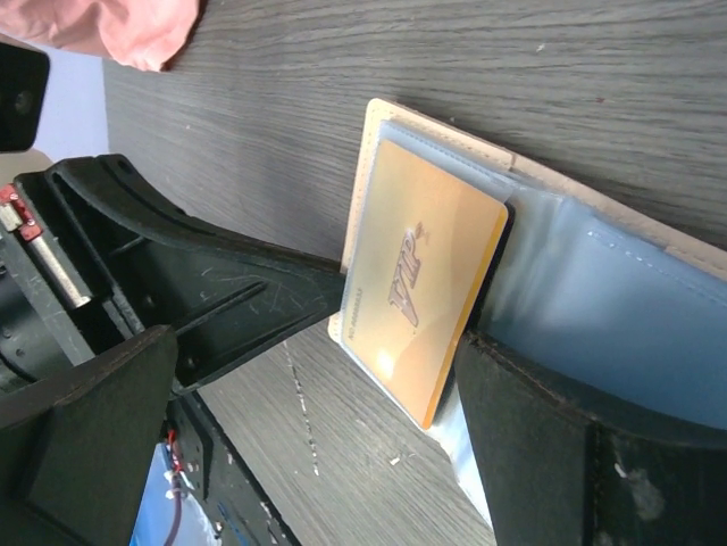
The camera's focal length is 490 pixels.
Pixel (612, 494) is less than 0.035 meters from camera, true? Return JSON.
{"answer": false}

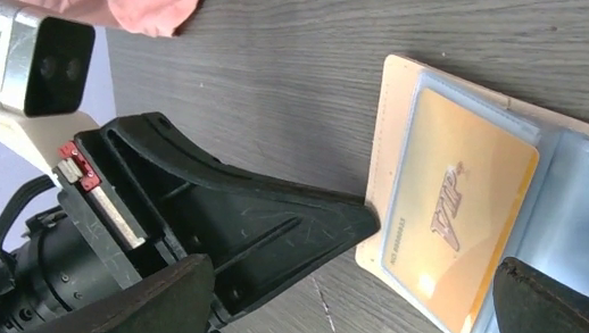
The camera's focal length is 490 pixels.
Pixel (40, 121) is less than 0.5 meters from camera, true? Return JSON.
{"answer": true}

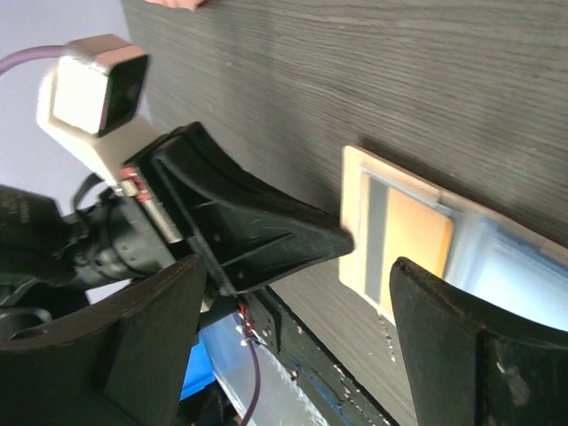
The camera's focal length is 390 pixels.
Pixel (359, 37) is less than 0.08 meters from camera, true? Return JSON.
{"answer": false}

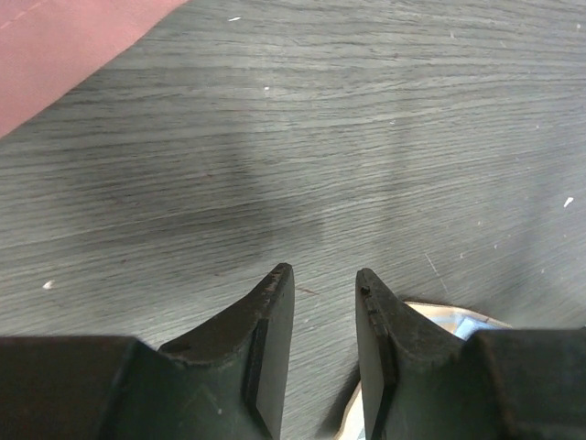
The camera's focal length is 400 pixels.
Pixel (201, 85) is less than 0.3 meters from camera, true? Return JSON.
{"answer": true}

